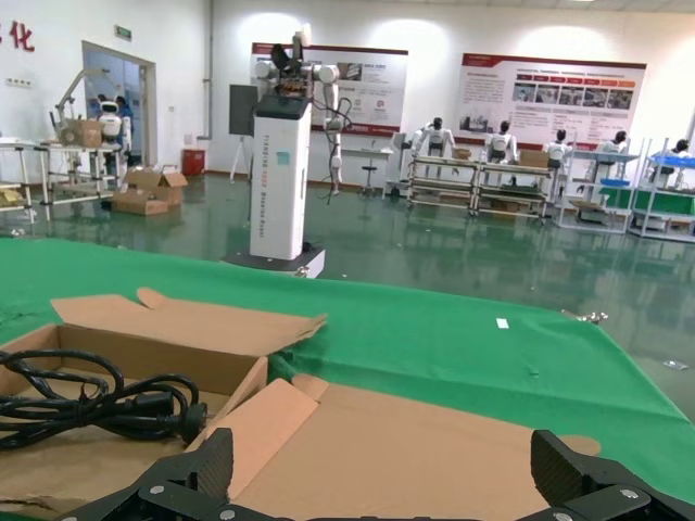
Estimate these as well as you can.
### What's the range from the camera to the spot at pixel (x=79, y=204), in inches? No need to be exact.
roughly 183 in

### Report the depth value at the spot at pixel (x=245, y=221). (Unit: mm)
roughly 4555 mm

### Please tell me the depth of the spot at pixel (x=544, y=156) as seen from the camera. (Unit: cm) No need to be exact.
roughly 539 cm

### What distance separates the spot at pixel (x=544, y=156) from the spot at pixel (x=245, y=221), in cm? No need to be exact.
roughly 380 cm

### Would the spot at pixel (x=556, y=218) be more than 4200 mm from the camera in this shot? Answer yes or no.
yes

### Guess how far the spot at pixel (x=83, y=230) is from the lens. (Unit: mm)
roughly 3795 mm

